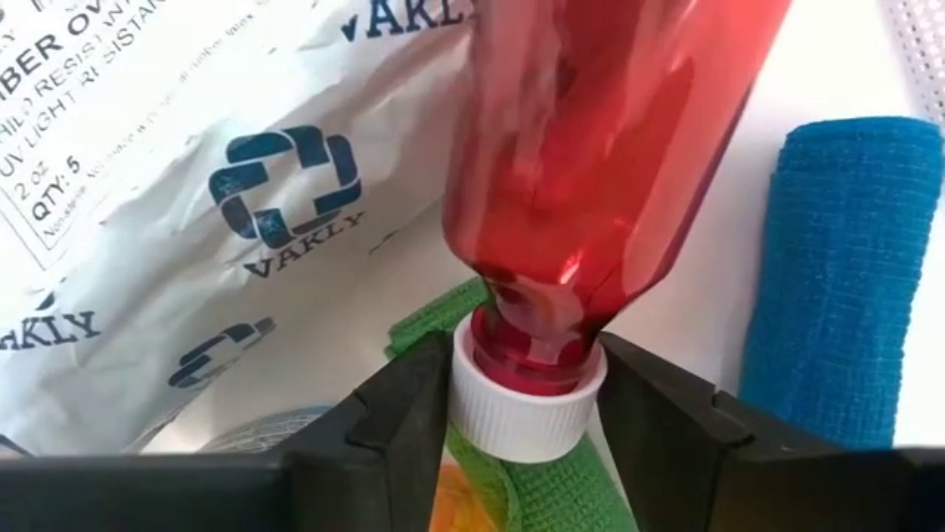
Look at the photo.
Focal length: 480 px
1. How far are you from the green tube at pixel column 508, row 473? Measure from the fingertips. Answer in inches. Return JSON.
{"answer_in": 1.2}
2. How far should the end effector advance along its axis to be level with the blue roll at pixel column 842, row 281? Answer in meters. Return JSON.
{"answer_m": 0.011}
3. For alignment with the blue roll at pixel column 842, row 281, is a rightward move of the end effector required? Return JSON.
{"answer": true}
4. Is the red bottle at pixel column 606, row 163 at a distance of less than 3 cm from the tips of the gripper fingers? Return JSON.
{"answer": false}
